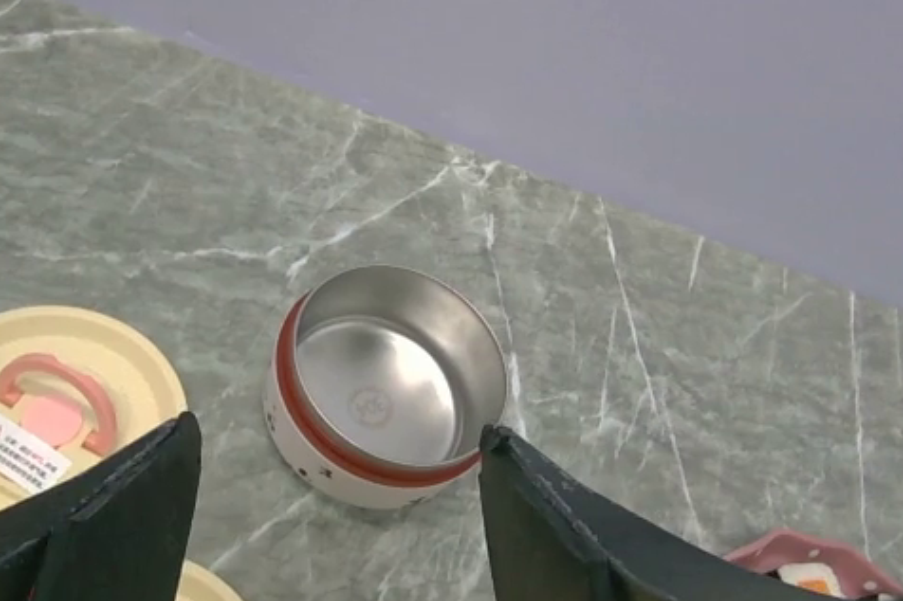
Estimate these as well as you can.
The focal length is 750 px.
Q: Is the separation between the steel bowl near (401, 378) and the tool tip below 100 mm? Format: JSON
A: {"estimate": false}
